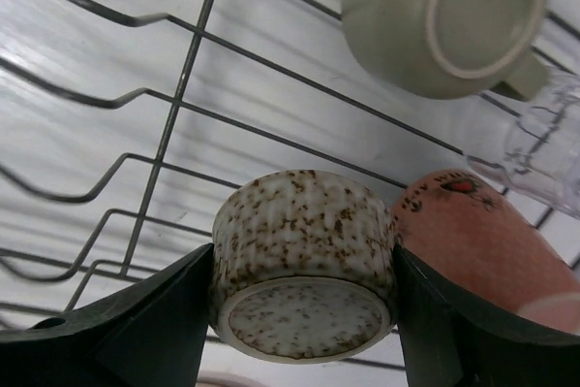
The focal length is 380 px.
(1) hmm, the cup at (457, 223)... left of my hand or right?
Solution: right
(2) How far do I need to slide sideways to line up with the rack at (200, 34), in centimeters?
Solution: left by 4.8 centimeters
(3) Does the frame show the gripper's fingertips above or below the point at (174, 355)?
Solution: above
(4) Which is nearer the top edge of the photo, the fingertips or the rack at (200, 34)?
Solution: the rack at (200, 34)
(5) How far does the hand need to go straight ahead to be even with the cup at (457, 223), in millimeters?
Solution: approximately 26 millimeters
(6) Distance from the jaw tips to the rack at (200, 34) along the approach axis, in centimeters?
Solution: approximately 8.8 centimeters
